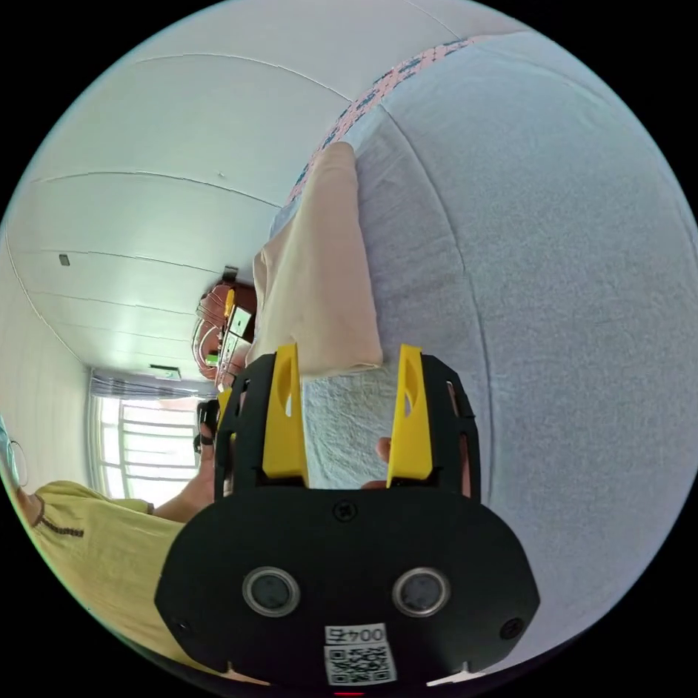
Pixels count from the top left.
If you measured from the camera, would pixel (206, 316) or pixel (453, 198) be closer?
pixel (453, 198)
How far away from the viewer does pixel (404, 316) sit, in mm? Leave out the unit.
172
Work out how far pixel (389, 249) is from the camera's viewpoint. Use mm. Leave out the unit.
192
what is distance of pixel (399, 316) to the camera
Use mm. Leave out the unit.
176
